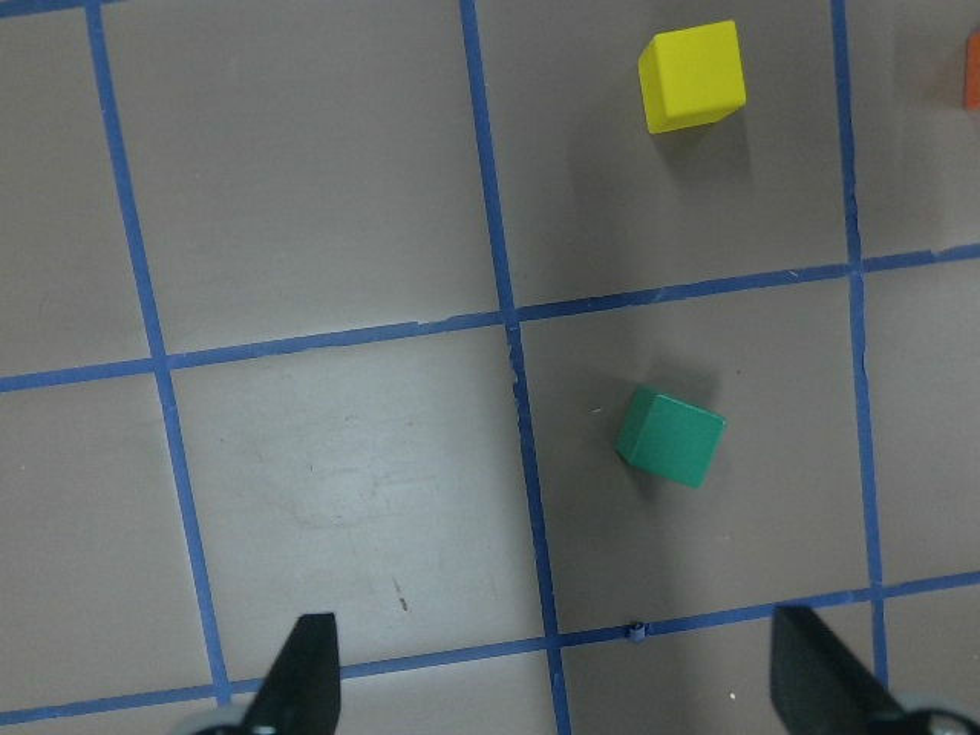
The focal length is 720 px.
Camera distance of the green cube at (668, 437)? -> 440 mm
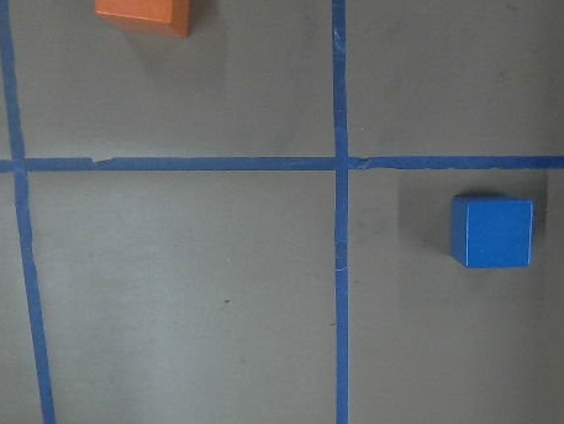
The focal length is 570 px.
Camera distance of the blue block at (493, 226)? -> 415 mm
